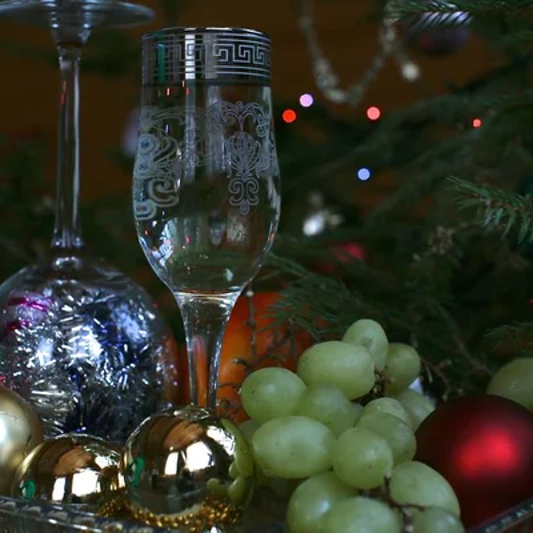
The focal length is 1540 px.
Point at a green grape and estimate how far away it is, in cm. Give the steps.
Position in the image: (292, 448)
Edges: (252, 448), (332, 447)
Apparent size = √((332 - 252)² + (448 - 447)²) = 80 px
Real size ≈ 2.8 cm
Distance = focal length · real size / apparent size = 1540 · 2.8 / 80 = 53.9 cm
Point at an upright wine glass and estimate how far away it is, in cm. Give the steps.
Position in the image: (205, 177)
Edges: (205, 28), (205, 407)
Apparent size = 407 - 28 = 379 px
Real size ≈ 14.1 cm
Distance = focal length · real size / apparent size = 1540 · 14.1 / 379 = 57.3 cm
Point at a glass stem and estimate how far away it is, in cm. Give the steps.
Position in the image: (68, 153)
Edges: (65, 249), (73, 41)
Apparent size = √((73 - 65)² + (249 - 41)²) = 208 px
Real size ≈ 9.3 cm
Distance = focal length · real size / apparent size = 1540 · 9.3 / 208 = 68.9 cm
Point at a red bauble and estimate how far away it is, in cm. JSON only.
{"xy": [488, 453], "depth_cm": 55.6}
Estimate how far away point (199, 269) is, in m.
0.58
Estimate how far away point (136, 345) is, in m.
0.67
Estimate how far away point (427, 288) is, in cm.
72.8
